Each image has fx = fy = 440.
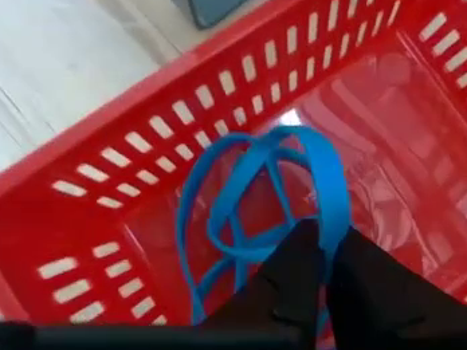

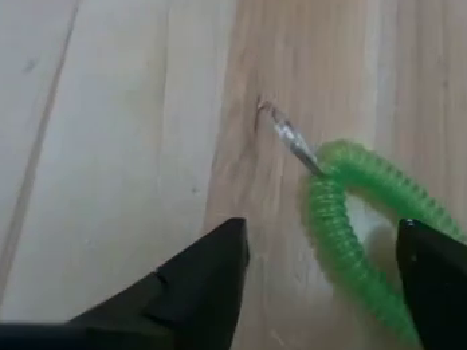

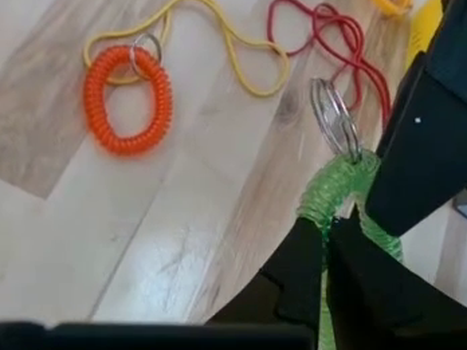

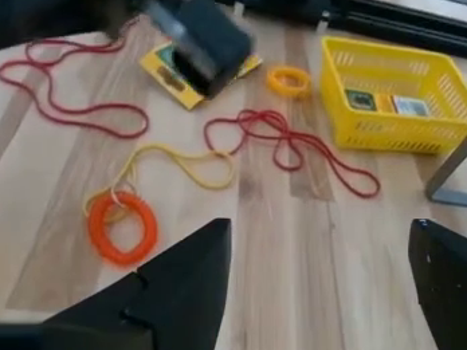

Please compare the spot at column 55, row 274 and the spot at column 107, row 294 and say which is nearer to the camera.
The spot at column 107, row 294.
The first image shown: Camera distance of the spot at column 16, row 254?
0.106 m.
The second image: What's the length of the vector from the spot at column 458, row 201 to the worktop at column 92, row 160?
0.094 m.
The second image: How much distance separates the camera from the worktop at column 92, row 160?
0.110 m.
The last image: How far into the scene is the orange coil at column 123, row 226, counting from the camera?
0.317 m.
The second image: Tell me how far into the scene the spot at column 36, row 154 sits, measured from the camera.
0.110 m.
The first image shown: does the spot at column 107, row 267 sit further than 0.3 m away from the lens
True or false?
False.
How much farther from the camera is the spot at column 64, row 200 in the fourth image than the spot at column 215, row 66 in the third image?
0.065 m.
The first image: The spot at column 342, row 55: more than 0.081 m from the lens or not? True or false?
True.
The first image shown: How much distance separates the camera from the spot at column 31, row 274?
0.107 m.
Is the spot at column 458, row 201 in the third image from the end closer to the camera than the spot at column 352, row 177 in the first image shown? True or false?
True.
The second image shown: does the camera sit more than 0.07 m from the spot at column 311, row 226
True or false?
True.
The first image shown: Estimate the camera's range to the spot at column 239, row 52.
0.105 m.
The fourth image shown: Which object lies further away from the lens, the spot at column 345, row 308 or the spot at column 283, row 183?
The spot at column 283, row 183.
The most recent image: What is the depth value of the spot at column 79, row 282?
0.288 m.
